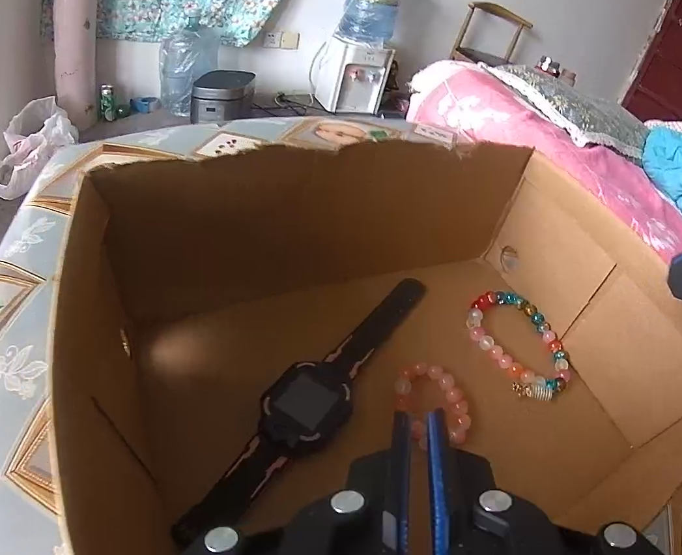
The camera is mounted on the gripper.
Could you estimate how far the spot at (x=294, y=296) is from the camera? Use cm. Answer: 26.1
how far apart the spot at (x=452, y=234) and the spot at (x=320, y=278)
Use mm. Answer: 103
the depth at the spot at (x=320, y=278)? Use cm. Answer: 26.6
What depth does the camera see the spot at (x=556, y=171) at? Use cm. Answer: 24.2
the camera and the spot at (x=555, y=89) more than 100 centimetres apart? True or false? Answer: False.
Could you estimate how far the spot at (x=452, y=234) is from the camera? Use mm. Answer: 289
